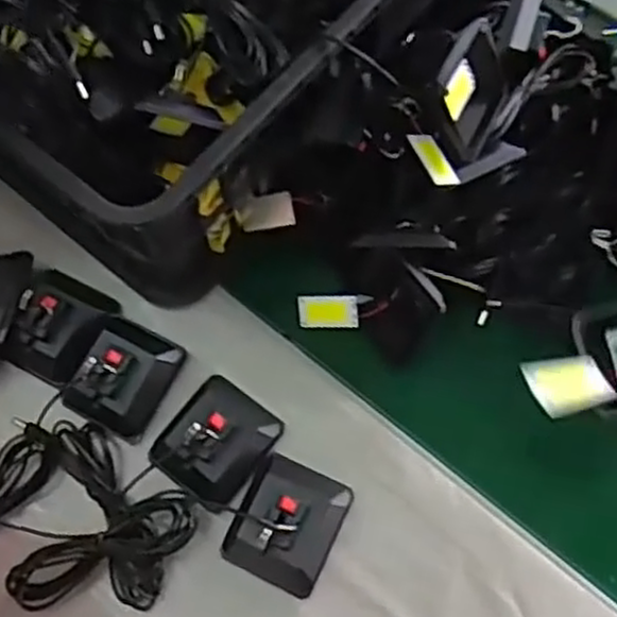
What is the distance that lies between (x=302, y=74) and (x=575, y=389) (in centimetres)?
26.5

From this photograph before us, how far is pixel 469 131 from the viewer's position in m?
0.57

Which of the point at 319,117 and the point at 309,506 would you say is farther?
the point at 319,117

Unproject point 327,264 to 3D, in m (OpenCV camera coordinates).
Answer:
(0.015, -0.034, 0.612)

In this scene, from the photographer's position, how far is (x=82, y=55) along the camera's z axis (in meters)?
0.55

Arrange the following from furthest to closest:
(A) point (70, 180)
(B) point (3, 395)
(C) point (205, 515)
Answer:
(B) point (3, 395), (C) point (205, 515), (A) point (70, 180)

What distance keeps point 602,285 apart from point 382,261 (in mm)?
166

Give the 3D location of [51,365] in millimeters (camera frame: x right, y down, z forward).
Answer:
(-192, 43, 585)

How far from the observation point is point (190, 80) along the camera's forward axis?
55.1 cm

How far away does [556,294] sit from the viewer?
595 millimetres

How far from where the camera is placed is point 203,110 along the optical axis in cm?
54.1

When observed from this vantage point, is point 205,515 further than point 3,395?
No

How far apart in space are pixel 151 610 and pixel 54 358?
0.634ft

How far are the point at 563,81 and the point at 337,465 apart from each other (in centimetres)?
33.8

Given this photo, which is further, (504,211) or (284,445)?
(504,211)

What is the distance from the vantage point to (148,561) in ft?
1.72

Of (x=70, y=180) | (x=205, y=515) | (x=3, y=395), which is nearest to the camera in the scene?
(x=70, y=180)

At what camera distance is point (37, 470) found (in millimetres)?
555

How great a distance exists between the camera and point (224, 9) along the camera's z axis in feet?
1.77

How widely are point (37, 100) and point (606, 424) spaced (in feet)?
1.60

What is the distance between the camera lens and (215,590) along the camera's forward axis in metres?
0.52

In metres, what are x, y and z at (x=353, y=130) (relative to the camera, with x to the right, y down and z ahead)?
(0.033, -0.131, 0.581)

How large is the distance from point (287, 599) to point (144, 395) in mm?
172
